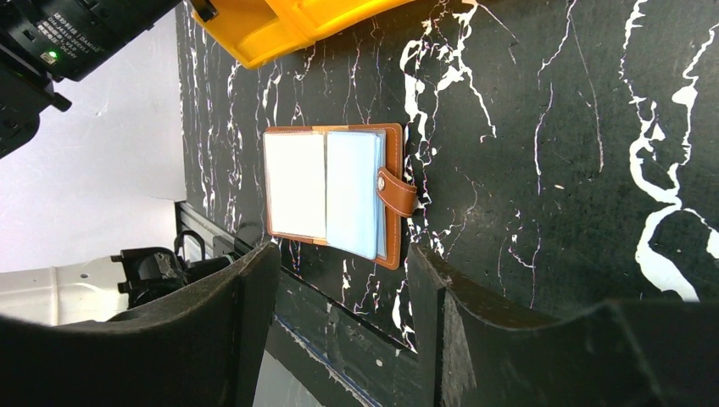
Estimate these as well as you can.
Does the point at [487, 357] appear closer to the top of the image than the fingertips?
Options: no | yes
no
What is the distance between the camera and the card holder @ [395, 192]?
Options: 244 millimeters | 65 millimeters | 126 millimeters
244 millimeters
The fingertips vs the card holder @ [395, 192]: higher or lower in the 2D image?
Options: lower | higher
lower
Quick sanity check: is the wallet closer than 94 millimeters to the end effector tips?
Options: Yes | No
No
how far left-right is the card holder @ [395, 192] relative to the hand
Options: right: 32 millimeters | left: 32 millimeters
right: 32 millimeters
